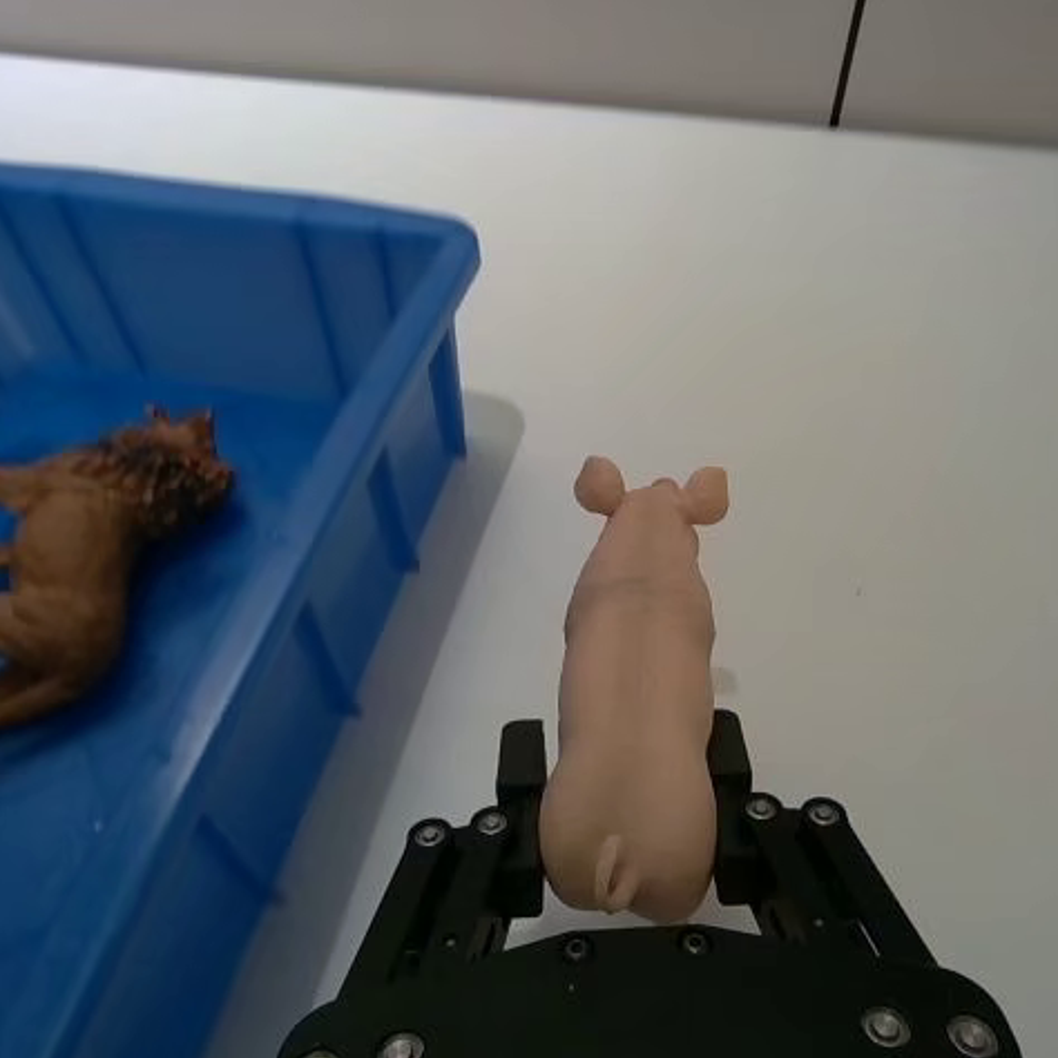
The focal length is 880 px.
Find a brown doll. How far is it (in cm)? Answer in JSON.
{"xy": [630, 809], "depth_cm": 14.2}
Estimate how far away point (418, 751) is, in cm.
22.4
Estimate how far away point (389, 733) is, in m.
0.226
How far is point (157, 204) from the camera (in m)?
0.249
